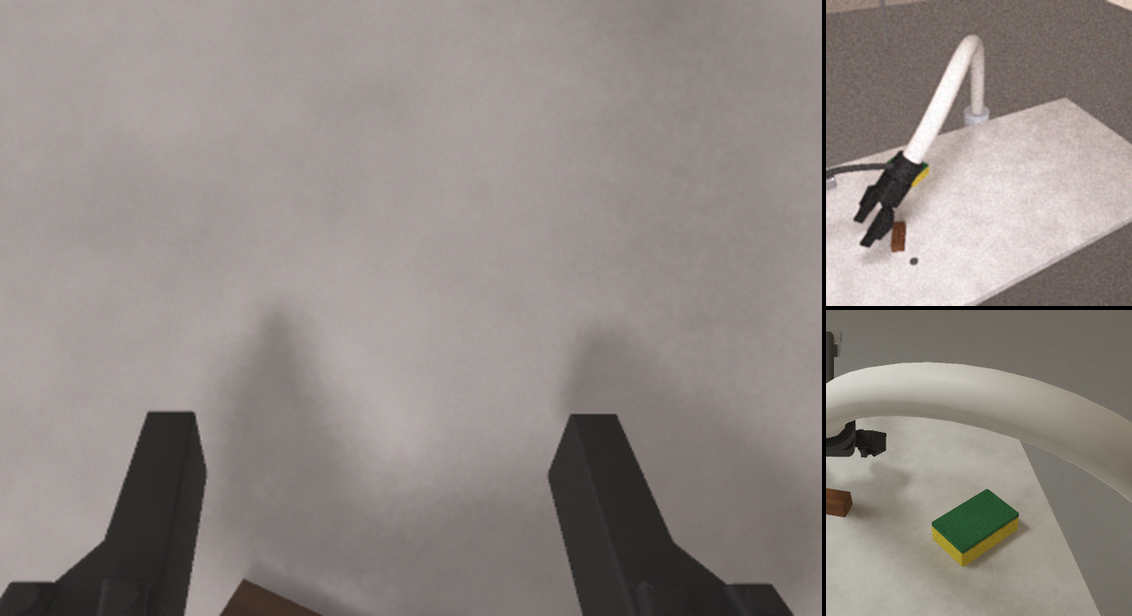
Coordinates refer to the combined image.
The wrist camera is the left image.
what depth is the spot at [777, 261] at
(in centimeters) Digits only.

18.9

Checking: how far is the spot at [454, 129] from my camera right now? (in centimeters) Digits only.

19.1

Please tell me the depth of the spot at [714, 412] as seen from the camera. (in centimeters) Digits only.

19.2

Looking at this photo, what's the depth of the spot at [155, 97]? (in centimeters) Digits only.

19.4

